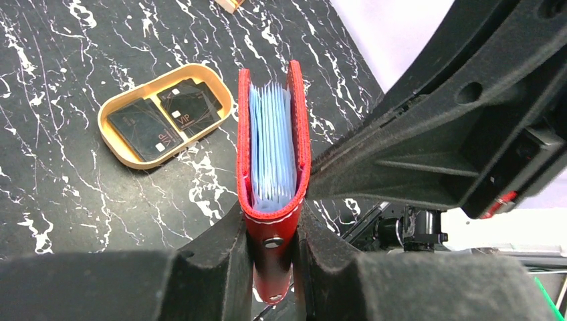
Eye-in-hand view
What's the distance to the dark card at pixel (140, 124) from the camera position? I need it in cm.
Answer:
40.5 cm
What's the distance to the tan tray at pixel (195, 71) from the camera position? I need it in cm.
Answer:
46.8 cm
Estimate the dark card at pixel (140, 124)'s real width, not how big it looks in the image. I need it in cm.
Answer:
8.4 cm
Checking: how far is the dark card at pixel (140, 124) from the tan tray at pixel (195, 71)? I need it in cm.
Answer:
12.7 cm
